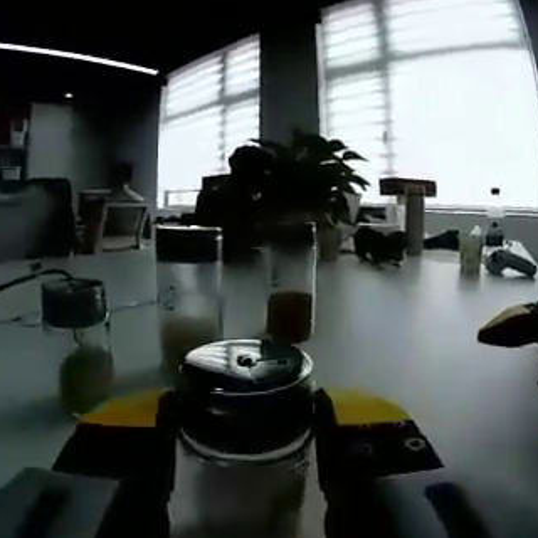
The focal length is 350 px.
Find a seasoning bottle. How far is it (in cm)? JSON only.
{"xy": [187, 251], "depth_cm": 25.4}
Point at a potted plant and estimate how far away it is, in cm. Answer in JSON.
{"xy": [301, 179], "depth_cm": 91.6}
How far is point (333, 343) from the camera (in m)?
0.34
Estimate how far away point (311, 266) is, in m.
0.36
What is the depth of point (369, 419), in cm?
8.1
